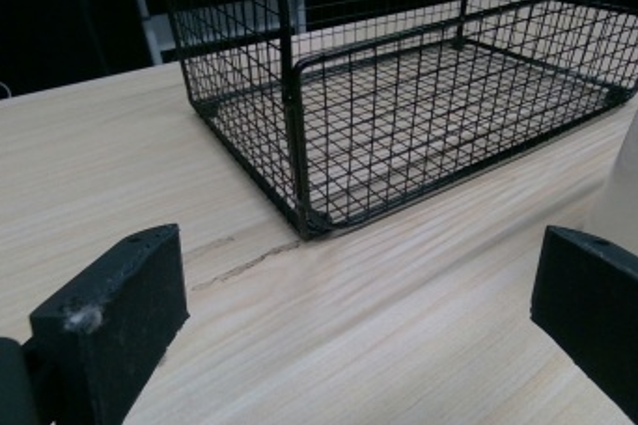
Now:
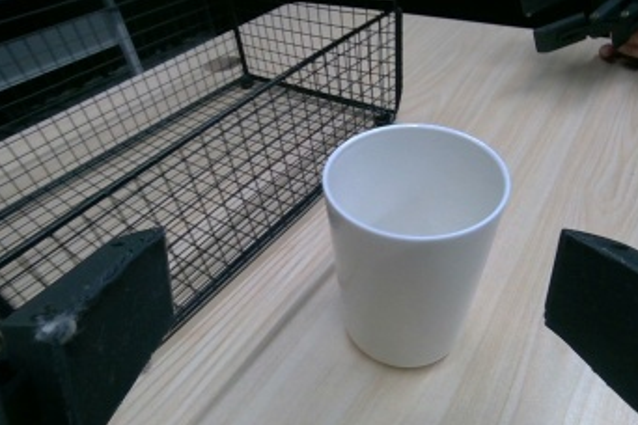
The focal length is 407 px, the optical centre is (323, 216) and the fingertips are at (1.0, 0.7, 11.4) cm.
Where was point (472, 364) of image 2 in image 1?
out of view
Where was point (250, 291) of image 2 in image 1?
[465, 204]
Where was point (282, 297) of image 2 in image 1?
[502, 215]
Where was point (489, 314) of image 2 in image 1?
out of view
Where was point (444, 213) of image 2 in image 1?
out of view
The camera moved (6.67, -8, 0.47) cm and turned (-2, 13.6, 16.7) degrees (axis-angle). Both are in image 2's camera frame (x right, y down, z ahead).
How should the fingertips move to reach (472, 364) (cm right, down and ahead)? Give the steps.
Same point in image 1: out of view, so can't triangulate
Depth: about 20.4 cm
Right of the camera: about 7.6 cm
Down from the camera: about 7.5 cm
Offset = (right, down, depth) - fingertips = (7.6, 7.5, 20.4) - (1.0, 0.7, 11.4) = (6.6, 6.8, 9.0) cm
If I closed now, would that point be between the fingertips? no
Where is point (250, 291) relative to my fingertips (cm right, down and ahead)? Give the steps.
Same point in image 1: (465, 204)
Lens distortion: small
Without the rotation = (465, 204) rotated by (2, -13.6, -16.7) degrees = (354, 166)
Shift in y = 166 - 291 = -125 px
Pixels from centre = 166 - 216 = -50 px
Depth = (focal length * move down - pixels from centre * move ahead) / shift = (407 * (-8) - (-50) * 0.47) / (-125) = (-3256 - (-23.5)) / (-125) = -3232.5 / (-125) = 25.9 cm
Right of the camera = (x - centre x) * depth / focal length = (250 - 323) * 25.9 / 407 = -4.6 cm
Down from the camera = (y - centre y) * depth / focal length = (291 - 216) * 25.9 / 407 = 4.8 cm
Offset = (right, down, depth) - fingertips = (-4.6, 4.8, 25.9) - (1.0, 0.7, 11.4) = (-5.6, 4.1, 14.5) cm
If I closed now, would that point be between the fingertips? no
